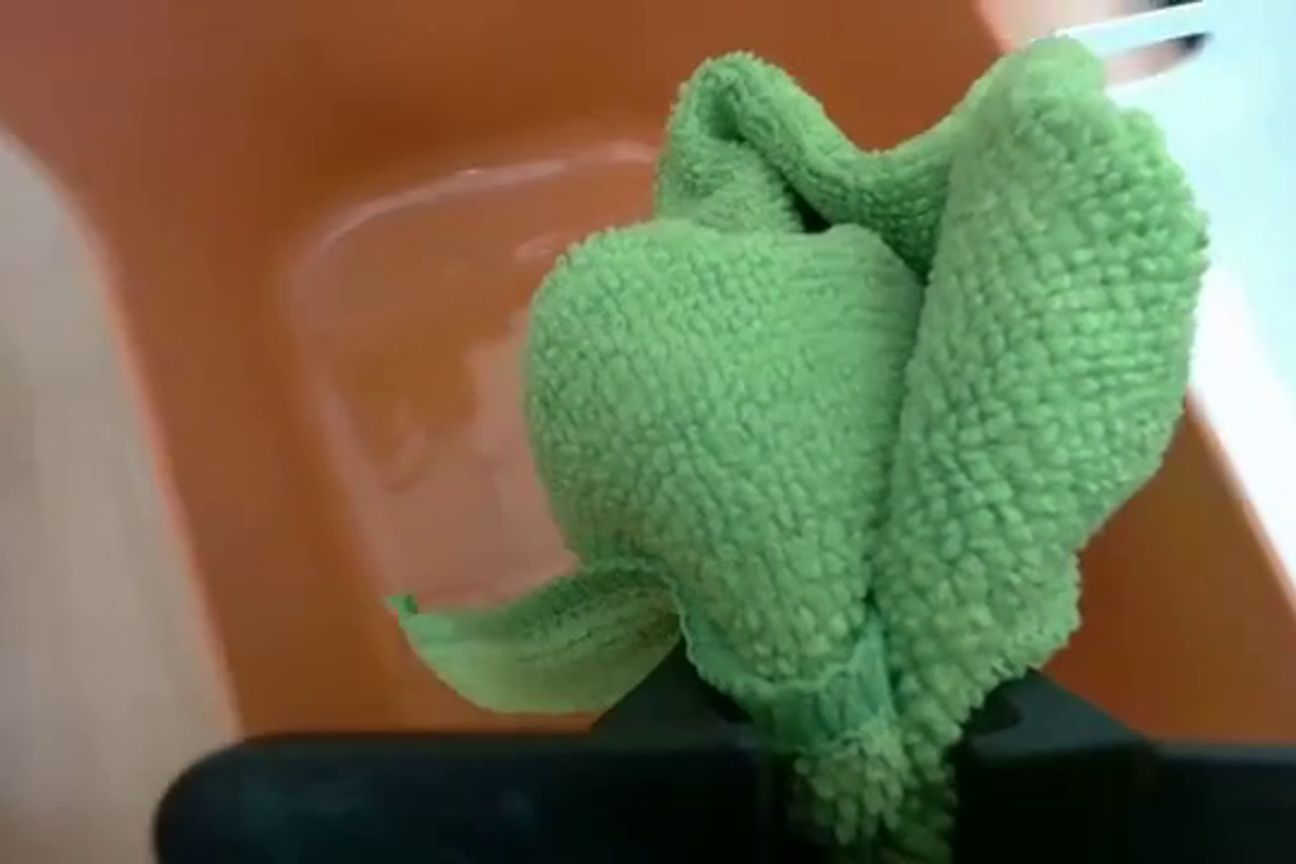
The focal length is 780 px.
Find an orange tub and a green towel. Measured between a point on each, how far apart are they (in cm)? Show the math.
Orange tub: at (337, 164), depth ≈ 22.2 cm
Green towel: at (858, 363), depth ≈ 8.2 cm
Offset in the image plane ≈ 14.7 cm
Depth offset = 22.2 − 8.2 = 14.0 cm
Straight-line distance = √(offset in the image plane² + depth offset²) = √(14.7² + 14.0²) = 20.3 cm
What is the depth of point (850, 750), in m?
0.07
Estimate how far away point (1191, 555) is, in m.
0.15
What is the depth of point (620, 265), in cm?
8.4
